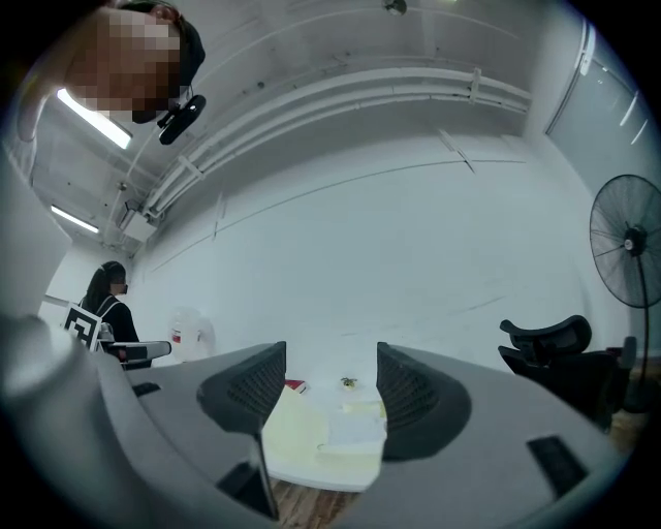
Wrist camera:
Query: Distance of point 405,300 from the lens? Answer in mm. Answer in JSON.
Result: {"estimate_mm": 779}
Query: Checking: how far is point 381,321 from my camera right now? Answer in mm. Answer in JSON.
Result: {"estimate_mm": 781}
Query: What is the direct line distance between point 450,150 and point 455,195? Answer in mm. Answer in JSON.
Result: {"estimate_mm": 588}
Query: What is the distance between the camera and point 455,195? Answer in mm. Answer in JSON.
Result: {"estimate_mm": 859}
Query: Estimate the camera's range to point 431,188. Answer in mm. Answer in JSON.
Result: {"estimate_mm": 926}
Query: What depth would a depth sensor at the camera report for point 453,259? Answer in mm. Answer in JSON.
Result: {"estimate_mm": 758}
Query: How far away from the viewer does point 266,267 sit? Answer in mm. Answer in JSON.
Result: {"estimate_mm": 1093}
